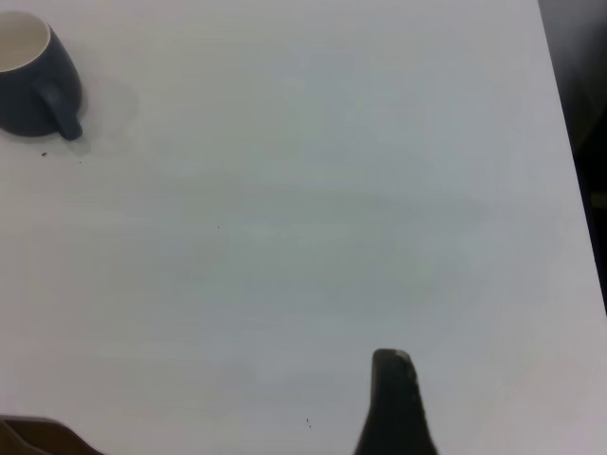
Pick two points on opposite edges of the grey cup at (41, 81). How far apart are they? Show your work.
Actual size ≈ 10.6 cm
Opposite edges: (41, 19), (41, 136)
Size in the image = 136 - 19 = 117 px
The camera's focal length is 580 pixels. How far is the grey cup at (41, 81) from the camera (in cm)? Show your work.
Distance = focal length * actual size / size in the image = 580 * 10.6 / 117 = 52.5 cm
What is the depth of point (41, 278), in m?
0.494
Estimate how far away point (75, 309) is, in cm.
48.1
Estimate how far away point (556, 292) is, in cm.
50.0
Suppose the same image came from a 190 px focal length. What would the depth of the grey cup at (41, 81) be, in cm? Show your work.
Distance = focal length * actual size / size in the image = 190 * 10.6 / 117 = 17.2 cm
